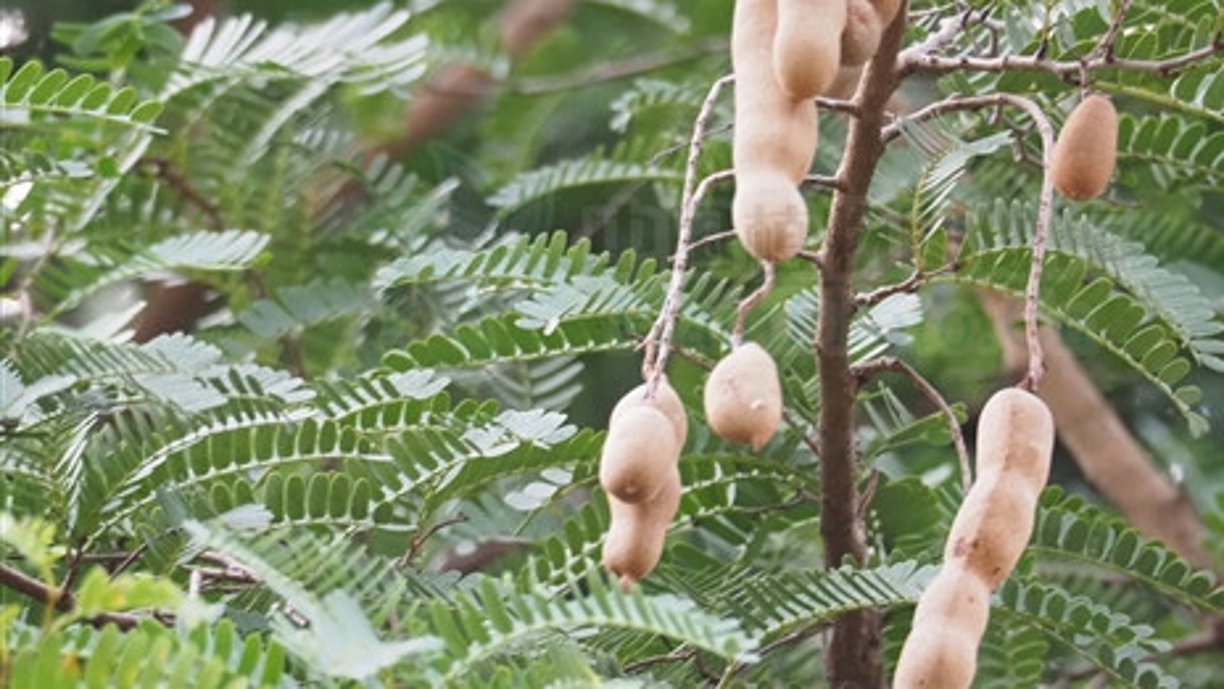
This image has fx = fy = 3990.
Depth of the thin twig @ (684, 241) from the viewer in meters?
1.18m.
is the pod cluster on branch @ (964, 595) closer than 0.5m to the camera
Nope.
Which sits further from the lens, the spot at (43, 230) or the spot at (394, 473)?
The spot at (43, 230).
Estimate the distance from the camera to the spot at (1154, 349). Give it in meters.
1.39m.
